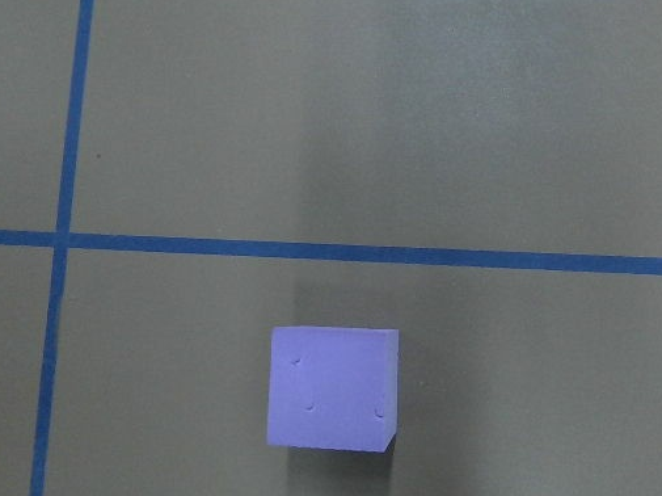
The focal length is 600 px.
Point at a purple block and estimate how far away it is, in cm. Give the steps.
Location: (333, 374)
Opposite edges: (331, 448), (336, 328)
Size in pixels = √((336 - 331)² + (448 - 328)²) = 120 px
Physical size ≈ 6.1 cm
Distance from the camera = focal length · physical size / size in pixels = 600 · 6.1 / 120 = 30.5 cm
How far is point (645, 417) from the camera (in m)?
0.347
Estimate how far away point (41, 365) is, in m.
0.395
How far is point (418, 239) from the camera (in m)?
0.371
